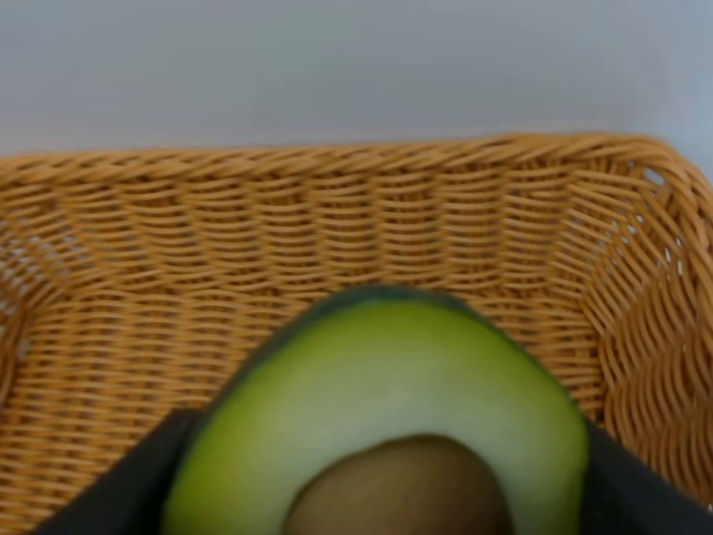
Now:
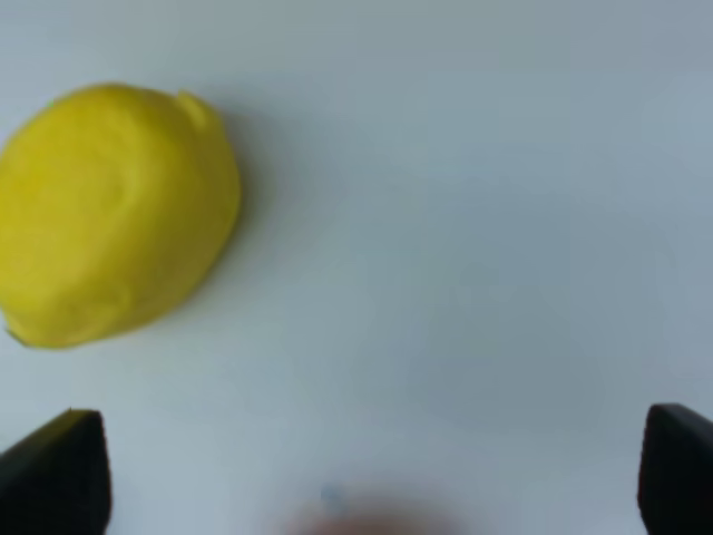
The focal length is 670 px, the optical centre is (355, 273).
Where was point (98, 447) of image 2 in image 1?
on the gripper
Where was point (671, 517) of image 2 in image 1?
on the gripper
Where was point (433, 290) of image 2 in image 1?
out of view
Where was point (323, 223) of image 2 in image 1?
out of view
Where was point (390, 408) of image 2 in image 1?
out of view
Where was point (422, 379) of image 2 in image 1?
out of view
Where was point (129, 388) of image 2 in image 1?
out of view
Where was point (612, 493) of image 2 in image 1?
out of view
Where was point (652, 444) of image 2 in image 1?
on the gripper
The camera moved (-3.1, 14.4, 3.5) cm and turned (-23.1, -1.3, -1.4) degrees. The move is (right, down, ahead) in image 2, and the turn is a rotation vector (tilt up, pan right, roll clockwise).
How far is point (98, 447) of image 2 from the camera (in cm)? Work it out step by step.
In image 1: it moves with the camera, so can't triangulate
Depth: about 11.4 cm
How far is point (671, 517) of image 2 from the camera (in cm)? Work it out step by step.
In image 1: it moves with the camera, so can't triangulate
Depth: about 11.0 cm
